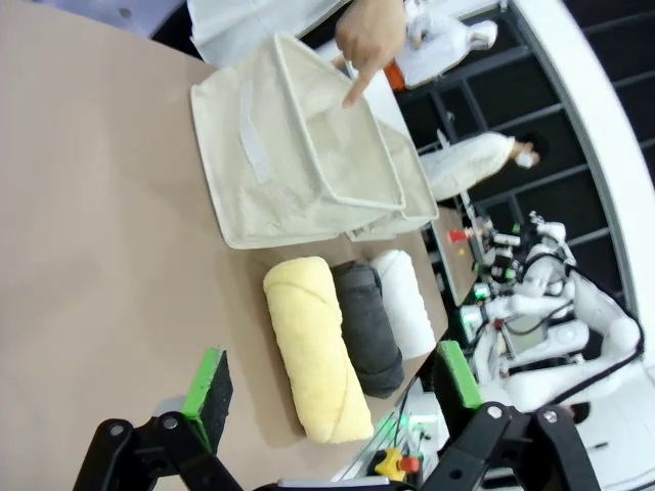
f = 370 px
How far off is the table at column 93, row 257 from whoever took this picture in cm? Number only. 25.8
From the table at column 93, row 257, how far is the spot at column 595, row 425 in cm? Number only. 405.5
How much further away from here is the spot at column 134, row 292 than the spot at column 19, row 388 in cm? Number only. 11.0
What distance separates the spot at column 456, row 469 from the camera in cm? Number only. 7.3
Taking depth into account, what's the distance between the spot at column 142, row 262 and the spot at column 611, row 81 in cm? Number only. 469.7
How much farther from the camera is the spot at column 595, row 425 than the spot at column 142, row 262 in cm? Number only. 234.9
Depth of the spot at column 611, row 81 from the viewer in cm? Number only. 295.4
